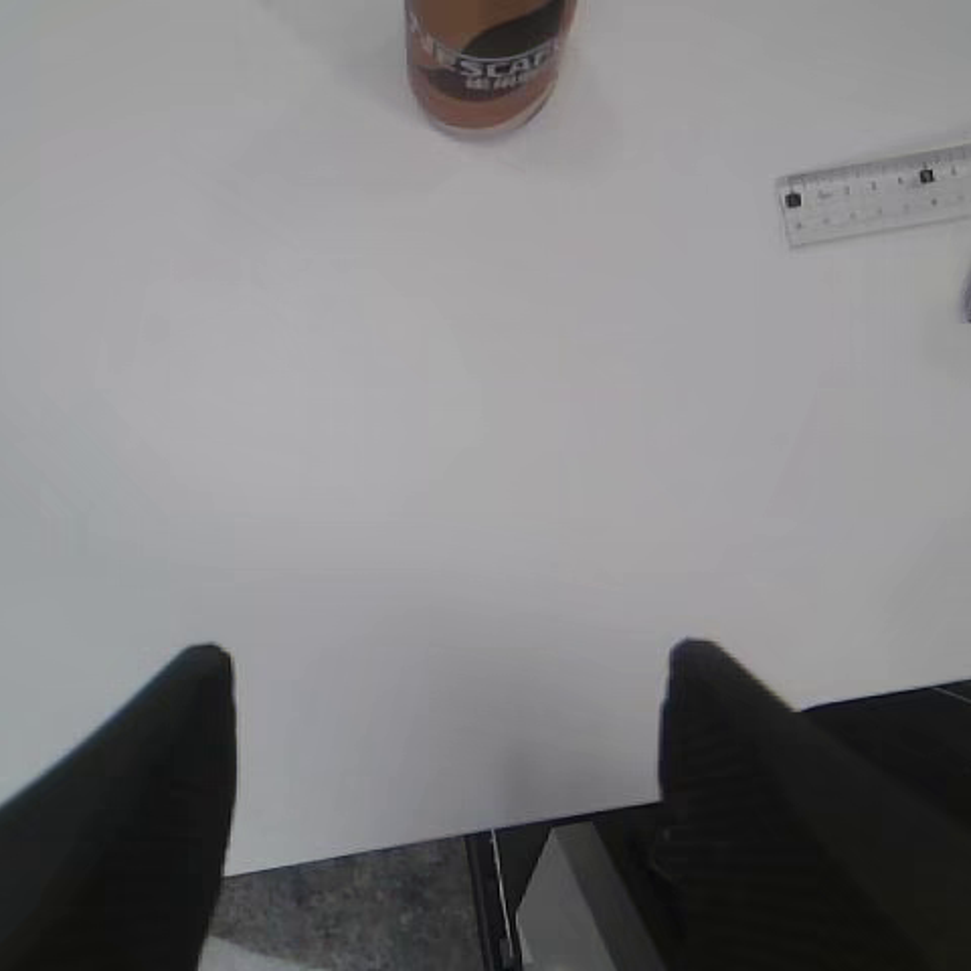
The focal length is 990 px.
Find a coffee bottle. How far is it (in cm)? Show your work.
Position in the image: (480, 55)
Edges: (409, 66), (557, 66)
Size in pixels = 557 - 409 = 148 px
Physical size ≈ 5.2 cm
Distance from the camera = focal length · physical size / size in pixels = 990 · 5.2 / 148 = 34.8 cm
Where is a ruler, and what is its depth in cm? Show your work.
Position in the image: (965, 181)
Edges: (925, 152), (938, 222)
Size in pixels = √((938 - 925)² + (222 - 152)²) = 71 px
Physical size ≈ 2.8 cm
Distance from the camera = focal length · physical size / size in pixels = 990 · 2.8 / 71 = 39.0 cm
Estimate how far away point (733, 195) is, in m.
0.39
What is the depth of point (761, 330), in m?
0.39
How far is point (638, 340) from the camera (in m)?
0.39
